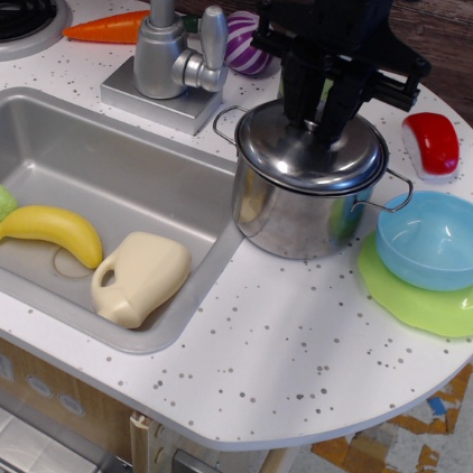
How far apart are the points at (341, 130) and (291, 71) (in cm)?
4.6
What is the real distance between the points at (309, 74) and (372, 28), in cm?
4.3
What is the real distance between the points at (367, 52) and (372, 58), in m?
0.006
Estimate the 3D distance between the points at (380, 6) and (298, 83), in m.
0.061
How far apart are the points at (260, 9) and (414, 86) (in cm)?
9.5
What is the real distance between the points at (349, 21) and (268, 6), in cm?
5.6
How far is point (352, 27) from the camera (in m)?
0.352
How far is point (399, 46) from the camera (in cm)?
36.6
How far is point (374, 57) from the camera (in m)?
0.359
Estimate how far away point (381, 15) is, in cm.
37.0
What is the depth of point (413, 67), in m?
0.354
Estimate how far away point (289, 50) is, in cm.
38.6
